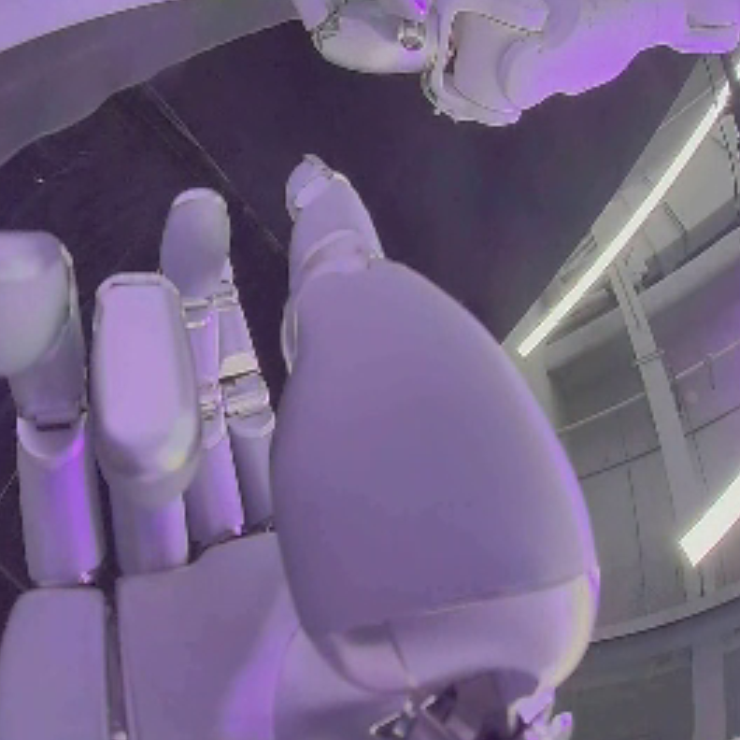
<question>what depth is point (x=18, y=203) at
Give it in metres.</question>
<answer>approximately 0.461 metres</answer>
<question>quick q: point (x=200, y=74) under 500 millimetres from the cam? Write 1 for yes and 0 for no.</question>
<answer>0</answer>
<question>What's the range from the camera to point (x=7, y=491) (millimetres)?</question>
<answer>approximately 431 millimetres</answer>
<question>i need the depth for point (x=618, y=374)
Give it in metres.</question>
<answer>approximately 2.704 metres</answer>
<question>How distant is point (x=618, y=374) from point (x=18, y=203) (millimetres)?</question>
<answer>approximately 3445 millimetres</answer>
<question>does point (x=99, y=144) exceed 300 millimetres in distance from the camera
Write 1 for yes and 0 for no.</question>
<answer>1</answer>
